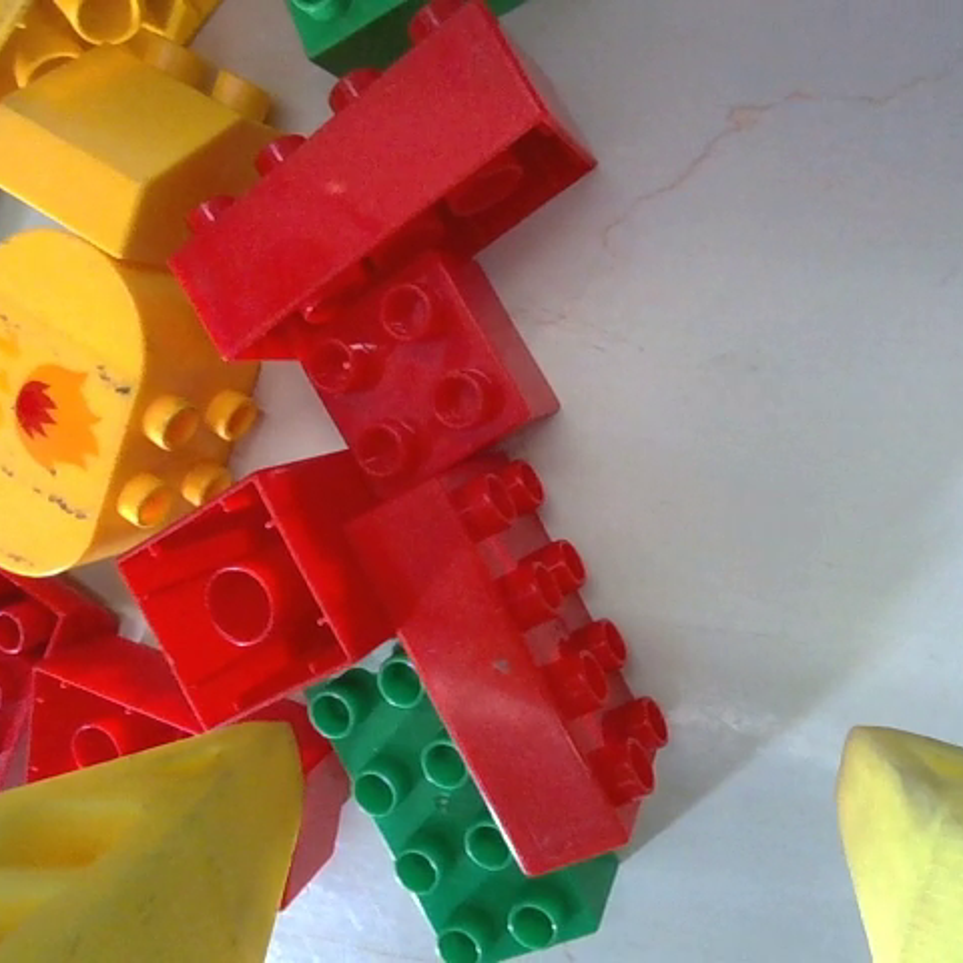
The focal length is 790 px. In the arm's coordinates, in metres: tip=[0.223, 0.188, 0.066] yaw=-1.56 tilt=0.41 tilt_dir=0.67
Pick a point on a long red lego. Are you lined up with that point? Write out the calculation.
Long red lego: at (520, 673)
Spot straight below the gripper: (645, 623)
Error right in the picture ≈ -0.013 m
Error up in the picture ≈ 0.001 m
Picture right, in the arm's axes = (cos(yaw), sin(yaw)) = (cos(-1.56), sin(-1.56)) = (0.011, -1.000)
Picture up, in the arm's axes = (-sin(yaw), cos(yaw)) = (1.000, 0.011)
Move = error right × picture right + error up × picture up = -0.013 × (0.011, -1.000) + 0.001 × (1.000, 0.011) = (0.001, 0.013) m
Goal = tip + move = (0.223, 0.188) + (0.001, 0.013) = (0.224, 0.201) m
Distance to move = √(0.001² + 0.013²) = 0.013 m
Lined up (within 0.02 m)? 0.013 < 0.02, so yes
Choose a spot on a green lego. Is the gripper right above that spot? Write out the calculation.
Green lego: at (490, 913)
Spot straight below the gripper: (645, 623)
Error right in the picture ≈ -0.024 m
Error up in the picture ≈ -0.052 m
Picture right, in the arm's axes = (cos(yaw), sin(yaw)) = (cos(-1.56), sin(-1.56)) = (0.011, -1.000)
Picture up, in the arm's axes = (-sin(yaw), cos(yaw)) = (1.000, 0.011)
Move = error right × picture right + error up × picture up = -0.024 × (0.011, -1.000) + (-0.052) × (1.000, 0.011) = (-0.052, 0.023) m
Goal = tip + move = (0.223, 0.188) + (-0.052, 0.023) = (0.171, 0.211) m
Distance to move = √((-0.052)² + 0.023²) = 0.057 m
Lined up (within 0.02 m)? 0.057 ≥ 0.02, so no
